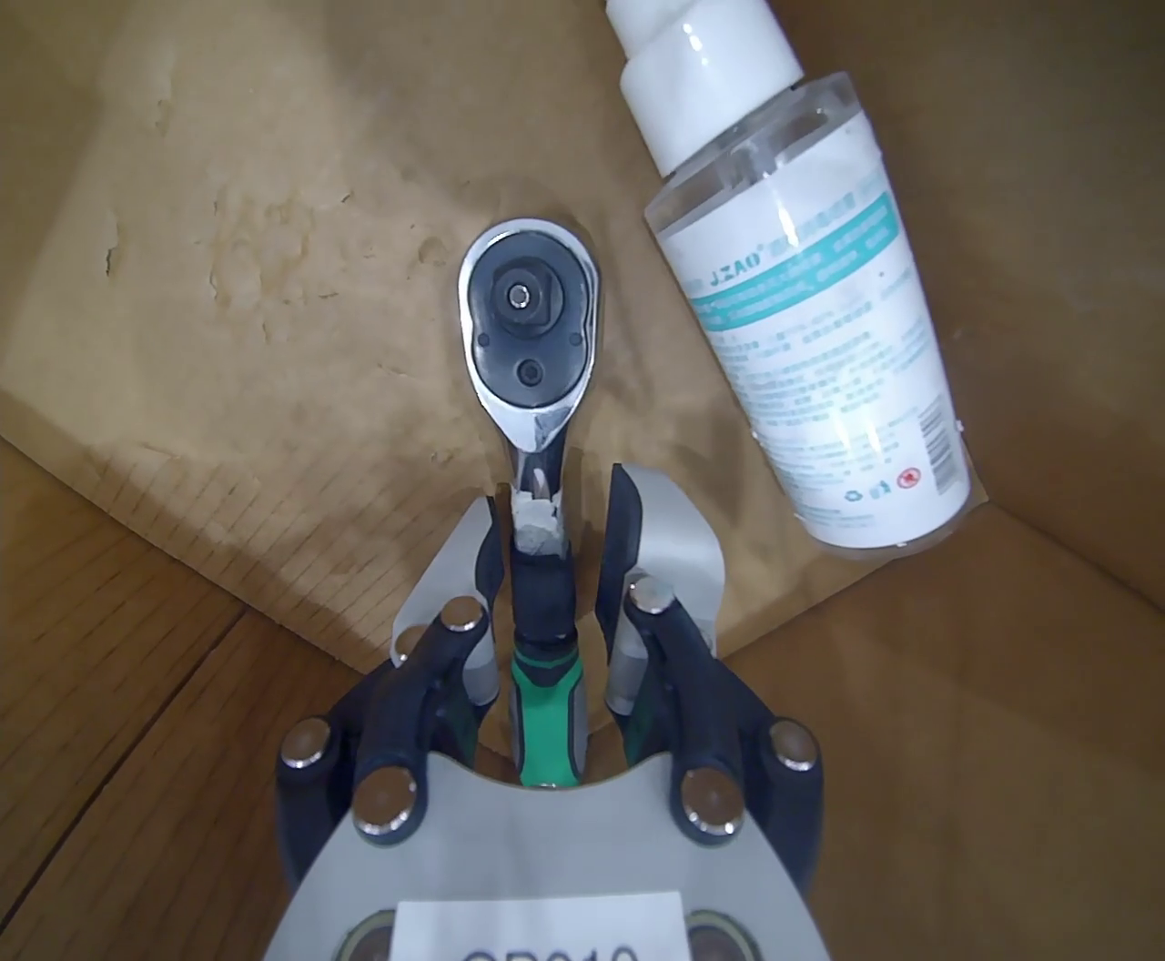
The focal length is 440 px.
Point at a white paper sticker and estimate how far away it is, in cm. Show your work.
Pixel: (616, 925)
Opposite edges: (394, 926), (684, 926)
Size in the image = 684 − 394 = 290 px
Real size ≈ 3.3 cm
Distance from the camera = focal length × real size / size in the image = 440 × 3.3 / 290 = 5.0 cm
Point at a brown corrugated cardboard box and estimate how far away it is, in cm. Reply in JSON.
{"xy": [244, 205], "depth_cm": 9.6}
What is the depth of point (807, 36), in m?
0.071
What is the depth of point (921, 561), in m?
0.146
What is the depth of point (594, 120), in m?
0.090
